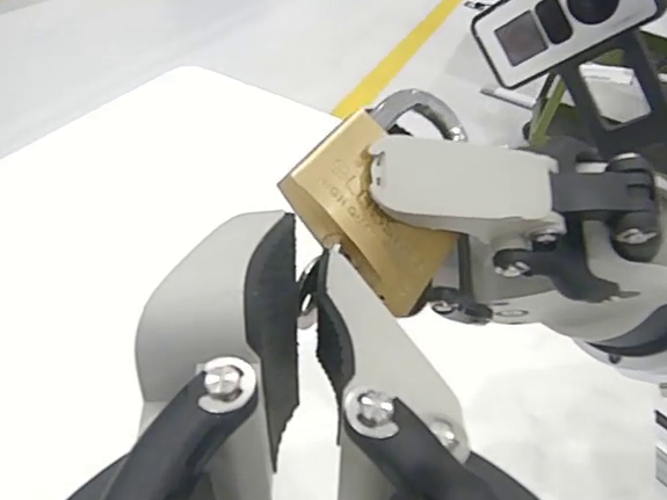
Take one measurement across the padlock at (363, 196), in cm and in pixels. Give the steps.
True size ≈ 4.3 cm
Edges: (316, 147), (434, 272)
Size in pixels = √((434 − 316)² + (272 − 147)²) = 172 px
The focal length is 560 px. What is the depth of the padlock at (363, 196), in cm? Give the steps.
Depth = focal length × true size ÷ size in pixels = 560 × 4.3 ÷ 172 = 14.0 cm
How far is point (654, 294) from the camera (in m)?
0.172
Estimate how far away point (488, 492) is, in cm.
7.6
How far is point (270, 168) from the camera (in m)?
0.576
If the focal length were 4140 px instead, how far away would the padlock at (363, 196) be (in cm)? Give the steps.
Depth = focal length × true size ÷ size in pixels = 4140 × 4.3 ÷ 172 = 103.5 cm
